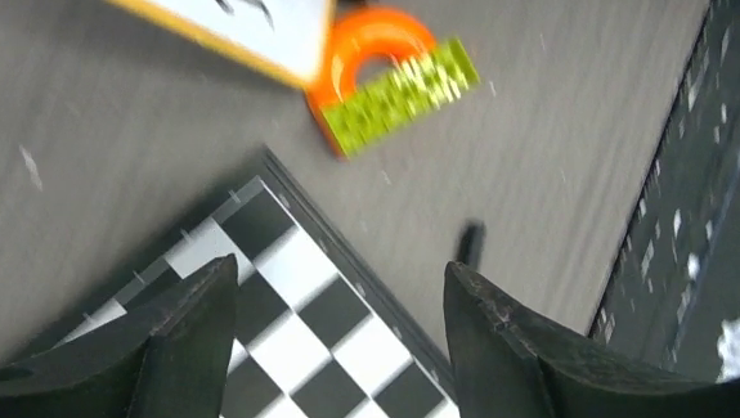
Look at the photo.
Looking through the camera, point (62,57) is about 32 cm away.
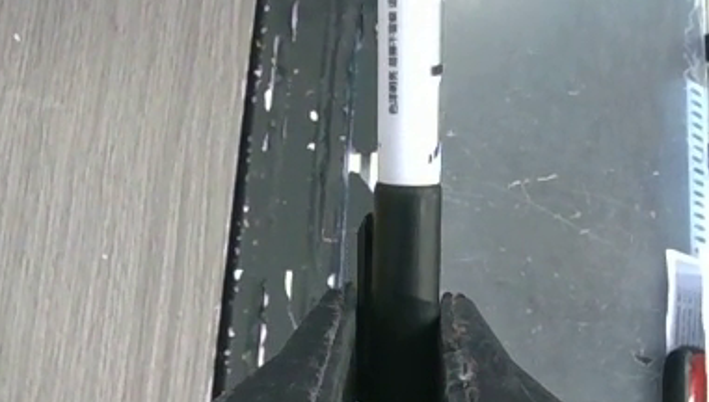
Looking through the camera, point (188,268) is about 36 cm away.
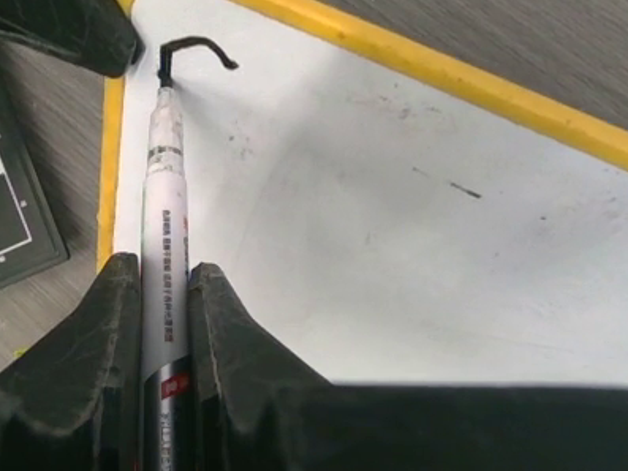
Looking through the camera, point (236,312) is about 11 cm away.
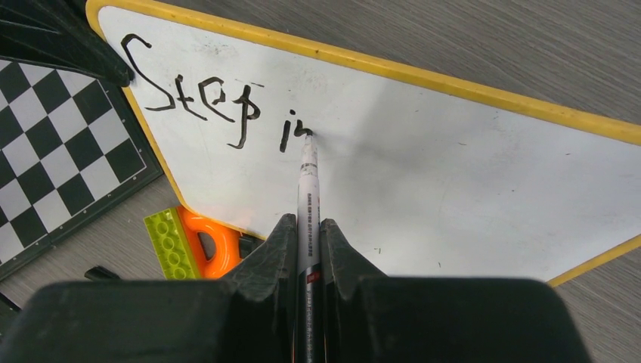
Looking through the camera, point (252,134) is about 19 cm away.
